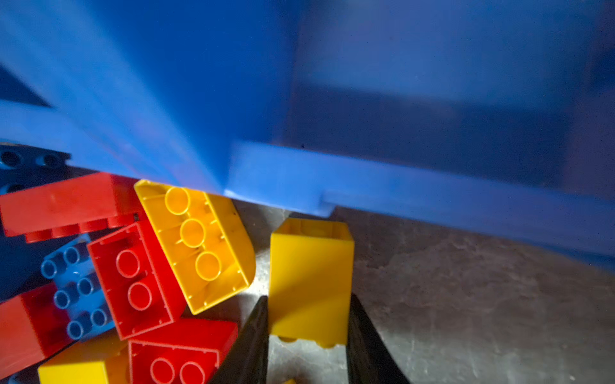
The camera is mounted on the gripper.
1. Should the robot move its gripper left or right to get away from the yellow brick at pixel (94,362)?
right
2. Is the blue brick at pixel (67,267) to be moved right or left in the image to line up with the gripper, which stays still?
right
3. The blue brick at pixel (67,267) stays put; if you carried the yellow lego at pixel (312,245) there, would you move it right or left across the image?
left
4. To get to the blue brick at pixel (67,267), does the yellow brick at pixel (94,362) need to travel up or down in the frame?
up
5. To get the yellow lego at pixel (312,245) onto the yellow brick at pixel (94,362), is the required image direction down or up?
down
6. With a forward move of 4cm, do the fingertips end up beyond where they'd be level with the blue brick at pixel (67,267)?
yep
